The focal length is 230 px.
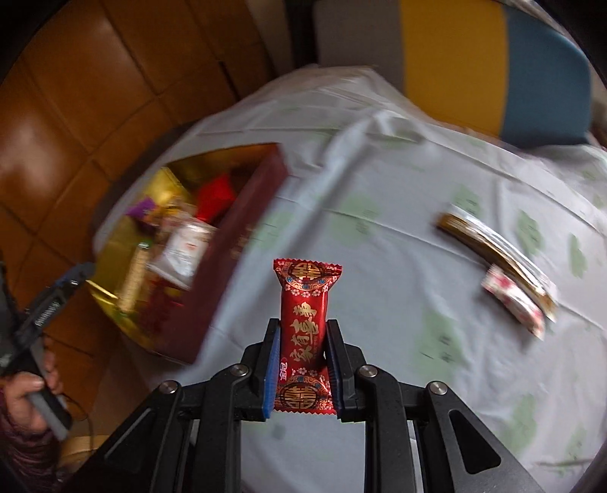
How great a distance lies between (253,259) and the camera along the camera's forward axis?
0.242 metres

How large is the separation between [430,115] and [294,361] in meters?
0.915

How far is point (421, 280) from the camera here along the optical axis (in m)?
0.184

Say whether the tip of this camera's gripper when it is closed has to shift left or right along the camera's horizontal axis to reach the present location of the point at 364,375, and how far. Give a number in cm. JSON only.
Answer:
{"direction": "right", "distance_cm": 2.1}

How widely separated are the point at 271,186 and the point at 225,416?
0.824 feet

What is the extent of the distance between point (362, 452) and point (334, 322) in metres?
0.113

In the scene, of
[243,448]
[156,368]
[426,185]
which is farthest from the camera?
[426,185]

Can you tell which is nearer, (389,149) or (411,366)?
(411,366)

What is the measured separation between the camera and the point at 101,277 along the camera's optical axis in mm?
296

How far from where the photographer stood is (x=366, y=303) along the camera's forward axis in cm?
18.6

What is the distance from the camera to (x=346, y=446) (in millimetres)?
132

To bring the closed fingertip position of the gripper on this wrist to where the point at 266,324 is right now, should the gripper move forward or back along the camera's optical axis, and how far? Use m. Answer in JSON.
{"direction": "forward", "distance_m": 0.069}

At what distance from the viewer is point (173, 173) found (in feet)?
1.233

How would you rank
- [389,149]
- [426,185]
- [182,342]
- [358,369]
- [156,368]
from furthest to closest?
[389,149] > [426,185] > [156,368] > [182,342] > [358,369]

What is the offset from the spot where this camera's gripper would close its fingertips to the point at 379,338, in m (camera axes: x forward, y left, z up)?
(0.041, -0.060, -0.021)

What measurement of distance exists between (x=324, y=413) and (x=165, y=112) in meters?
1.169

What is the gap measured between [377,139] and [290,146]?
135mm

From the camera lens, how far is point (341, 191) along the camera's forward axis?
254mm

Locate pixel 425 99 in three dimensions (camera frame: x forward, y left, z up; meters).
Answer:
(0.588, -0.441, 0.593)

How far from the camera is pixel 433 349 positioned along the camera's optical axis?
154 millimetres

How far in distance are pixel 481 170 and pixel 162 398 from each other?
1.218 ft

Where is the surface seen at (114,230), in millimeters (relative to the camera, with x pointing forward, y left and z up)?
(310, 331, 61)

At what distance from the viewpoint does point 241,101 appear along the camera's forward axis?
2.035 feet

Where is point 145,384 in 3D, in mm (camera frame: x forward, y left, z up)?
(199, 182, -139)

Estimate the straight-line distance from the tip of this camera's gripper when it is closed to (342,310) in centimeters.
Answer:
6.7

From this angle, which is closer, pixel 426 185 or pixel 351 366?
pixel 351 366

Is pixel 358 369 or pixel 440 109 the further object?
pixel 440 109
